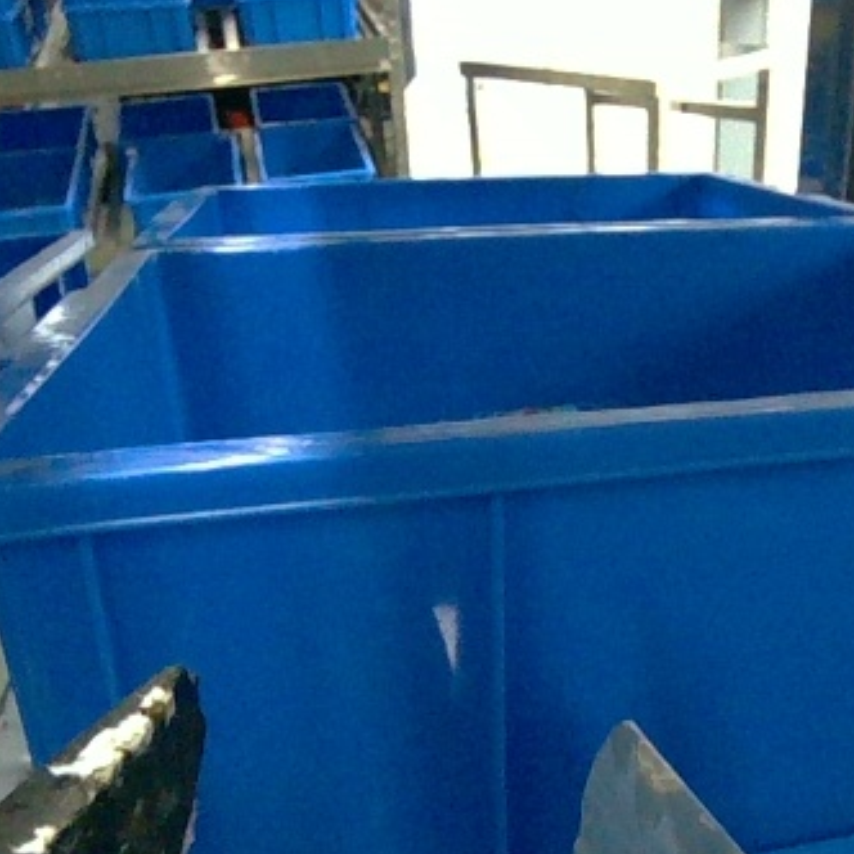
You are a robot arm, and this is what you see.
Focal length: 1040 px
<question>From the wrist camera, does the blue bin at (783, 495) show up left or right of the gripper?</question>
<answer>right</answer>
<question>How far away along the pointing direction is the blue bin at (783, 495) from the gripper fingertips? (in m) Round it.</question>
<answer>0.17 m</answer>
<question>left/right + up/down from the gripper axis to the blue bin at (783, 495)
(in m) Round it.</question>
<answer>0.06 m to the right, 0.09 m down</answer>
